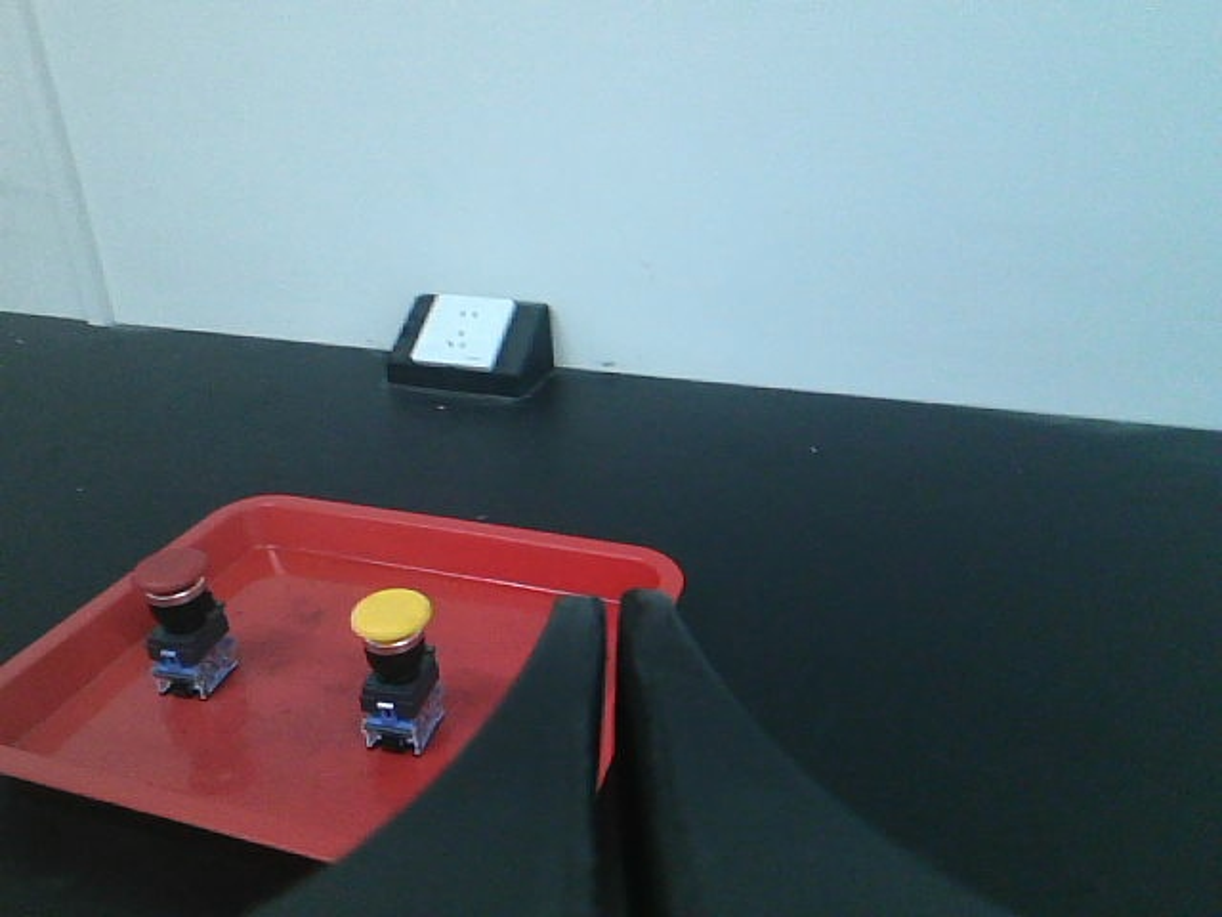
In the real world, how wide is the yellow button at pixel <388, 616>? Roughly is fine. -> 4 centimeters
How far apart, point to point, are the tray at pixel <264, 763> and the yellow button at pixel <388, 616>? Roughly is fine. -> 10 centimeters
